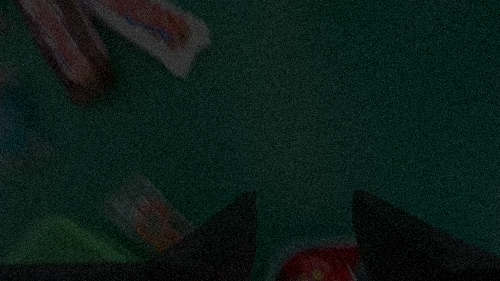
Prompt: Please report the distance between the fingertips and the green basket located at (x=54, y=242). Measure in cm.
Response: ~13.6 centimetres

